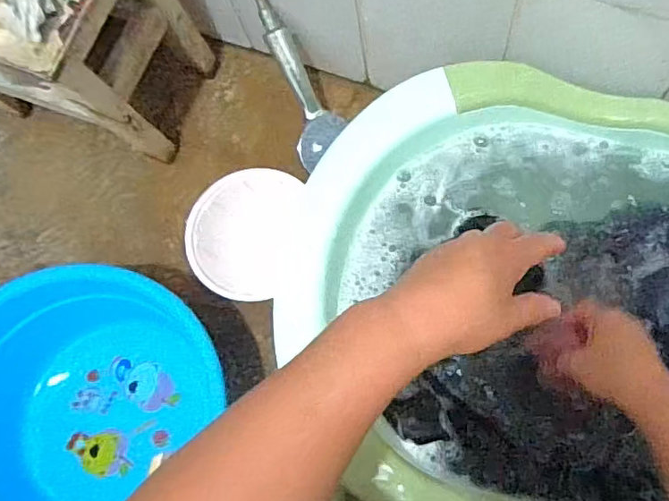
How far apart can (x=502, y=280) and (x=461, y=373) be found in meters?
0.288

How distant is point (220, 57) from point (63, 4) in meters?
0.306

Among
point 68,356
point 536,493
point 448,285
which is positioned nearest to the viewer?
point 448,285

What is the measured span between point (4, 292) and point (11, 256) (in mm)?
157

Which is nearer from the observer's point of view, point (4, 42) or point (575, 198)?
point (575, 198)

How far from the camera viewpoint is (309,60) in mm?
915

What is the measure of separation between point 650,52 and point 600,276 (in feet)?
0.820

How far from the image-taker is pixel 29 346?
0.802m

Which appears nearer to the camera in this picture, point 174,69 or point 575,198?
point 575,198

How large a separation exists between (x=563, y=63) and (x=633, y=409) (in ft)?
1.390

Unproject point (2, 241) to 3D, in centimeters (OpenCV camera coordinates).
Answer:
(-47.8, -0.9, 91.4)

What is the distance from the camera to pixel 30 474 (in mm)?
788

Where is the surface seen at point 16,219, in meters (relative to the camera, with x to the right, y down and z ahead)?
(-0.462, -0.041, 0.922)

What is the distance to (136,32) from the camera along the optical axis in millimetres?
772

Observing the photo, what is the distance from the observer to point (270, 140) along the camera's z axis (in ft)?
2.931

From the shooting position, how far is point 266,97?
2.961 ft

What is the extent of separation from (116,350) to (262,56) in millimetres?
502

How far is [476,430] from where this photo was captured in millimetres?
553

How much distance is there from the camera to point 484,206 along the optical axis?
622 mm

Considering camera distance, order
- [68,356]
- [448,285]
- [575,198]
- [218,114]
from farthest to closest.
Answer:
[218,114] > [68,356] > [575,198] > [448,285]

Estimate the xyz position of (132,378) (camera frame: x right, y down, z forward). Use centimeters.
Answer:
(-28.1, 18.8, 84.1)

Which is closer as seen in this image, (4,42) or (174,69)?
(4,42)

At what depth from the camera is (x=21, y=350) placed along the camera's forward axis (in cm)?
79.8
